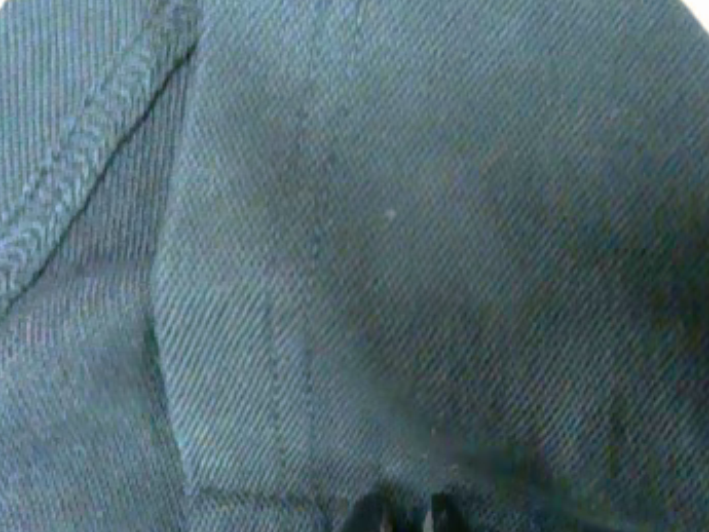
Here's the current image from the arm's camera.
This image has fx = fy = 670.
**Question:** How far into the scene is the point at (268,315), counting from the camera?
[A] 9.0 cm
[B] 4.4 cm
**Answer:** A

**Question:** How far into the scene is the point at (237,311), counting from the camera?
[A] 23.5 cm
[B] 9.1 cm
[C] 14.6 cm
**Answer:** B

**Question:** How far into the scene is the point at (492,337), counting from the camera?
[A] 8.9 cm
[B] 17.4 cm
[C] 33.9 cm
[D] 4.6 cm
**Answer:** A

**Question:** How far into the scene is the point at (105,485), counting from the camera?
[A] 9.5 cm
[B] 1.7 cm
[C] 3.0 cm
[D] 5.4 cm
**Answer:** A

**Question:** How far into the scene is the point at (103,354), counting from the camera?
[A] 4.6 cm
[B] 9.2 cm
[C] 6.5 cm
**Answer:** B

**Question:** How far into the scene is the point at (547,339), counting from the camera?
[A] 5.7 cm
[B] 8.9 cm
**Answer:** B

